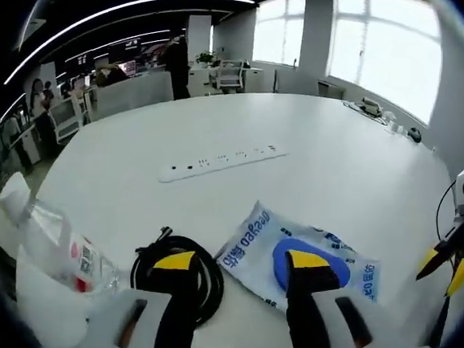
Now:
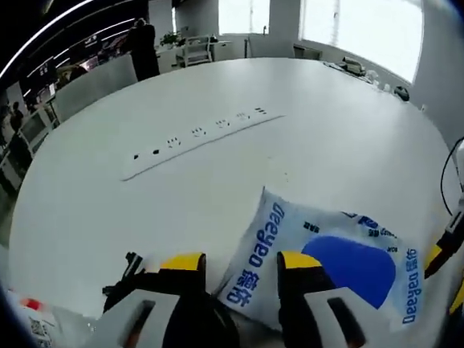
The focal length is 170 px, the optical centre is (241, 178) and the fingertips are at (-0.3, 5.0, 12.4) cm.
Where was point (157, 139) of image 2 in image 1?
[189, 157]
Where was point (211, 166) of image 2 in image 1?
[228, 184]
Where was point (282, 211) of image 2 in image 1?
[268, 217]
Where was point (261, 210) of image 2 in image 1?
[253, 213]
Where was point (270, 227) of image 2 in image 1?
[258, 224]
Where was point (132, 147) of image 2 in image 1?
[167, 159]
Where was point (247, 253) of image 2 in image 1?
[240, 236]
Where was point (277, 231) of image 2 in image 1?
[262, 227]
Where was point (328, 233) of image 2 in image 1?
[297, 237]
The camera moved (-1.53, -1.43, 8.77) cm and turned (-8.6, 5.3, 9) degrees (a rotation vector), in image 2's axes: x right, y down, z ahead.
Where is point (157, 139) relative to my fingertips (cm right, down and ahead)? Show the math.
Same point in image 1: (189, 157)
Lens distortion: too large to triangulate
Depth by eye ≈ 23.9 cm
Right of the camera ≈ -13.2 cm
Down from the camera ≈ -6.2 cm
From the fingertips = (right, down, depth) − fingertips = (-13.2, -6.2, 23.9) − (-0.3, 5.0, 12.4) = (-12.9, -11.2, 11.5) cm
Would the fingertips close on that exact spot? no
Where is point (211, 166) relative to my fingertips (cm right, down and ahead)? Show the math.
Same point in image 1: (228, 184)
Lens distortion: small
Corrected for the turn = (228, 184) rotated by (8.6, -5.3, -9) degrees = (211, 162)
Disparity in y = 162 − 166 = -4 px, too small to triangulate
Depth by eye ≈ 20.0 cm
Right of the camera = (x − centre x) × depth ÷ focal length = (211 − 241) × 20.0 ÷ 170 = -3.5 cm
Down from the camera = (y − centre y) × depth ÷ focal length = (166 − 178) × 20.0 ÷ 170 = -1.4 cm
From the fingertips = (right, down, depth) − fingertips = (-3.5, -1.4, 20.0) − (-0.3, 5.0, 12.4) = (-3.2, -6.4, 7.6) cm
Would the fingertips close on that exact spot? no
